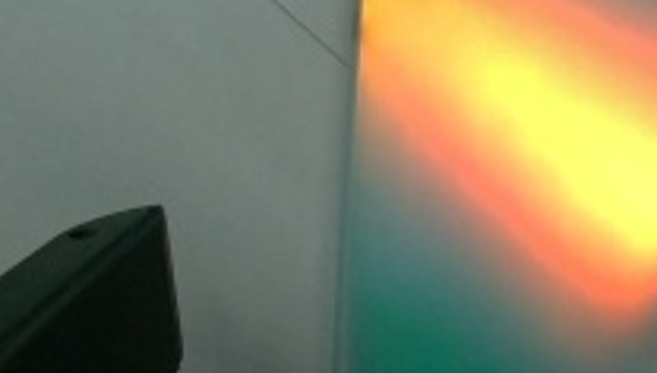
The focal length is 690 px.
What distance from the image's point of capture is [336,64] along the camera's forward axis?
0.154 meters

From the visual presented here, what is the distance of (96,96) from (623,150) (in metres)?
0.116

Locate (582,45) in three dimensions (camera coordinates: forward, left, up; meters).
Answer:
(0.142, -0.055, 0.031)

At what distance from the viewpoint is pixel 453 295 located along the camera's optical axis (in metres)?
0.139

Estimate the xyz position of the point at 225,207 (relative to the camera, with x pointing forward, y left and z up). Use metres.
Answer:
(0.154, 0.021, -0.004)

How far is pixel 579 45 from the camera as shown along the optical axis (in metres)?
0.142

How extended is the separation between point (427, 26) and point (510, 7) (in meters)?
0.019

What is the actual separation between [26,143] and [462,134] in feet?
0.317

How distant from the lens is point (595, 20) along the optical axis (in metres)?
0.142

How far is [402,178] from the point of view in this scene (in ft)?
0.478

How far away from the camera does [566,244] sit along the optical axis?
5.34 inches

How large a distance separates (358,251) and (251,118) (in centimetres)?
3.8

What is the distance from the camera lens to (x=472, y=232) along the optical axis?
0.462ft

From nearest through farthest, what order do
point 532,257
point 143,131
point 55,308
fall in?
point 55,308 → point 532,257 → point 143,131

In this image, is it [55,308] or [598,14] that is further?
[598,14]

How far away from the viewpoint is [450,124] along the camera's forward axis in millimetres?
145

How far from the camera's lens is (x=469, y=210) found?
0.141 meters

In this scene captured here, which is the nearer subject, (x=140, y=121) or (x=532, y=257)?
(x=532, y=257)

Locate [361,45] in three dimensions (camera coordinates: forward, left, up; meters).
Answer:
(0.152, -0.008, 0.031)

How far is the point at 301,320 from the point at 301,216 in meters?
0.022

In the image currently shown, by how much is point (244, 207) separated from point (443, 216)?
43 mm

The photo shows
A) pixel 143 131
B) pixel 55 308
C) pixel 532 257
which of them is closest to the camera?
pixel 55 308

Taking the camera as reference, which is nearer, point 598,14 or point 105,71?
point 598,14
